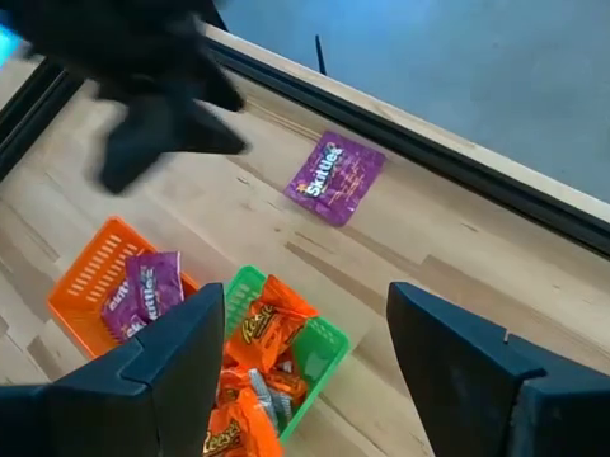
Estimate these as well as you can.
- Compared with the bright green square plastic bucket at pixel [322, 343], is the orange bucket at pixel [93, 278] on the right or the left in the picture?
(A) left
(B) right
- (A)
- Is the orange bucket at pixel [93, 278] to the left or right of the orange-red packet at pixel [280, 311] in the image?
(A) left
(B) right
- (A)
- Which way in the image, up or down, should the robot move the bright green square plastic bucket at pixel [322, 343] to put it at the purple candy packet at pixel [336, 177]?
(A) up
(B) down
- (A)
